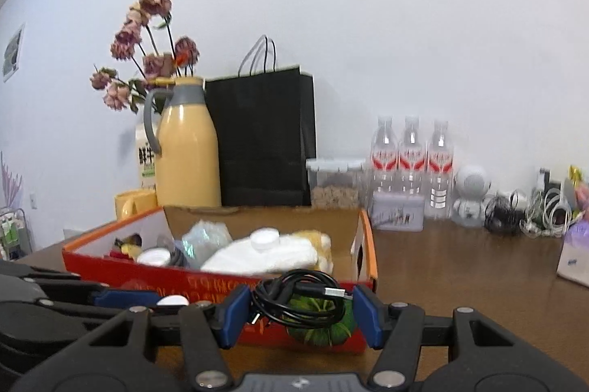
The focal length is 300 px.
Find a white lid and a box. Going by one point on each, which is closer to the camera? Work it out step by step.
White lid: at (264, 238), depth: about 30.1 cm
Box: at (347, 227), depth: about 42.8 cm
Comparison: 30.1 < 42.8
Closer: white lid
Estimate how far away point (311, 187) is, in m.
0.61
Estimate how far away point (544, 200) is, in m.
0.51
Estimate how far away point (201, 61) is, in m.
0.73
